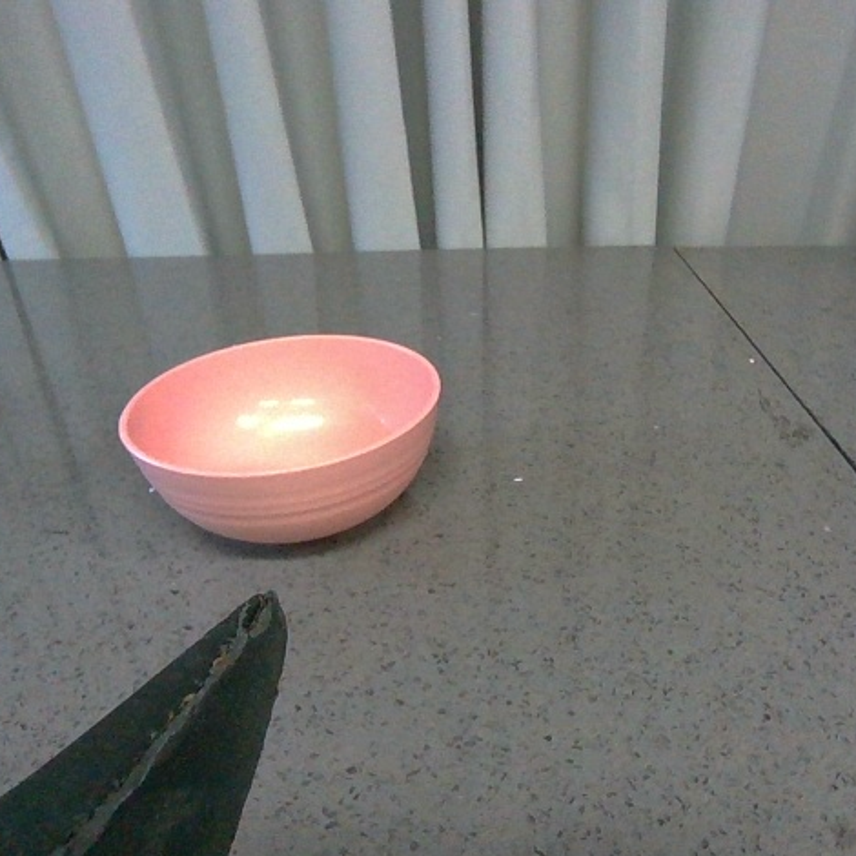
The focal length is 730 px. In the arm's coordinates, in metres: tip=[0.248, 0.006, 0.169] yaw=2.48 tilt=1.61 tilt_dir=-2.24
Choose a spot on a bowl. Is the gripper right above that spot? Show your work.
Bowl: at (285, 438)
Going straight down, the gripper lands: below the picture
Offset right in the picture ≈ -0.121 m
Offset up in the picture ≈ 0.254 m
Picture right, in the arm's axes = (cos(yaw), sin(yaw)) = (cos(2.48), sin(2.48)) = (-0.789, 0.614)
Picture up, in the arm's axes = (-sin(yaw), cos(yaw)) = (-0.614, -0.789)
Move = offset right × picture right + offset up × picture up = -0.121 × (-0.789, 0.614) + 0.254 × (-0.614, -0.789) = (-0.060, -0.275) m
Target = tip + move = (0.248, 0.006) + (-0.060, -0.275) = (0.188, -0.269) m
Distance to move = √((-0.060)² + (-0.275)²) = 0.281 m
Lined up (within 0.02 m)? 0.281 ≥ 0.02, so no
